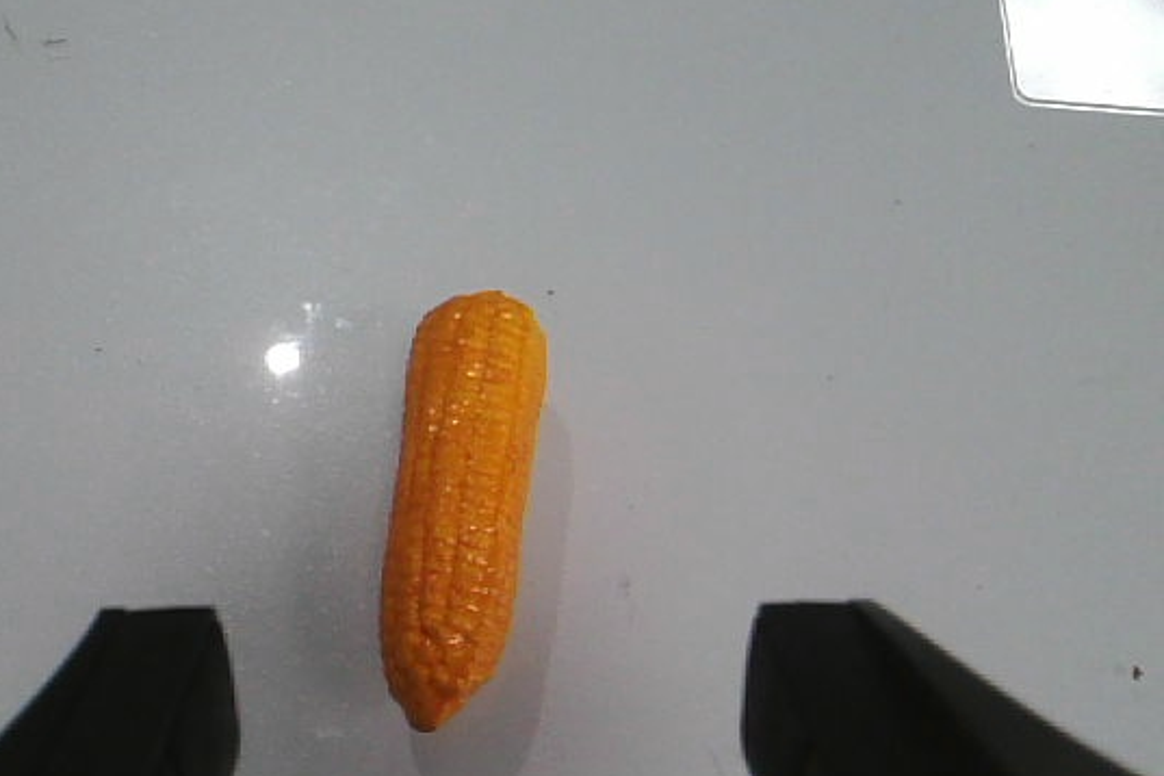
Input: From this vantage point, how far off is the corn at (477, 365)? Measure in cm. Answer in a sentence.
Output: The distance between the lens and the corn at (477, 365) is 32.2 cm.
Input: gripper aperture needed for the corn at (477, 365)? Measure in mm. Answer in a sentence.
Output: The width across the corn at (477, 365) works out to 37 mm.
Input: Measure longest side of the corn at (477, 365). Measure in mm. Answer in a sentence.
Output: The physical length of the corn at (477, 365) comes to roughly 132 mm.
